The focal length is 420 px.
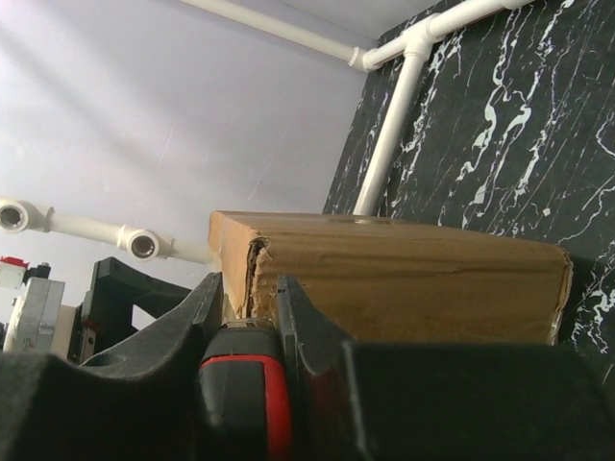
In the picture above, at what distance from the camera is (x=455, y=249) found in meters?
0.256

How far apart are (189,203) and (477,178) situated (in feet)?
1.808

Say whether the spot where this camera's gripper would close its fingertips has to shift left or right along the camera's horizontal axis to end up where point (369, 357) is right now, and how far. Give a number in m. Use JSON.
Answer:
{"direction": "right", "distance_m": 0.026}

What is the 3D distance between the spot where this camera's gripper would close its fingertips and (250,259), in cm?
7.2

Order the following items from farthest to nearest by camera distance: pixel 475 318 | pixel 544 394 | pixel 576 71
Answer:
1. pixel 576 71
2. pixel 475 318
3. pixel 544 394

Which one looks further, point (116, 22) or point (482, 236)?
point (116, 22)

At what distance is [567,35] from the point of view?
364mm

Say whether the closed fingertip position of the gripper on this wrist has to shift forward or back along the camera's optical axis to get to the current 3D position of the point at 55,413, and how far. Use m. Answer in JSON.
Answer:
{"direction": "back", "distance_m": 0.111}

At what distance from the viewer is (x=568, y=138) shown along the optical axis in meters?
0.335

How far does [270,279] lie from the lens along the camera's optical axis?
21.8 centimetres

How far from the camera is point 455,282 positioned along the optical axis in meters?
0.255

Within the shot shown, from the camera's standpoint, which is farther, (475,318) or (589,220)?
(589,220)

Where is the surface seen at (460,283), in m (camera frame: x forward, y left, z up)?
(0.256, -0.091, -0.032)

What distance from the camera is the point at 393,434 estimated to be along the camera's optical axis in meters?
0.032

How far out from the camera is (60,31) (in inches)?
27.08

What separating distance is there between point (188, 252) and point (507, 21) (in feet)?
1.444

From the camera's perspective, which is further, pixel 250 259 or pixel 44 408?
pixel 250 259

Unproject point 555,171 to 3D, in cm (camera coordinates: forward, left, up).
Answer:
(33.6, -19.0, 4.5)

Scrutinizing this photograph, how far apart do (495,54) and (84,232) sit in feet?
1.668

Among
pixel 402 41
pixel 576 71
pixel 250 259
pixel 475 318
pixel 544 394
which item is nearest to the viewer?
pixel 544 394

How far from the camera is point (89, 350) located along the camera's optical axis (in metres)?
0.307

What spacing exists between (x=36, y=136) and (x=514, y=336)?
796 millimetres

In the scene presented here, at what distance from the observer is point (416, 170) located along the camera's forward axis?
530 mm

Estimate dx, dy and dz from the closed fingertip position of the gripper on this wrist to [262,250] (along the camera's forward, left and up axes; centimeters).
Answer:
(6.9, 0.3, 0.9)

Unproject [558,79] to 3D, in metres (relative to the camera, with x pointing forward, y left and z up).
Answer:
(0.359, -0.205, 0.124)

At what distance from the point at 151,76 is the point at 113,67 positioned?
0.218ft

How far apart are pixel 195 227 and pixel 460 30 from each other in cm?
55.6
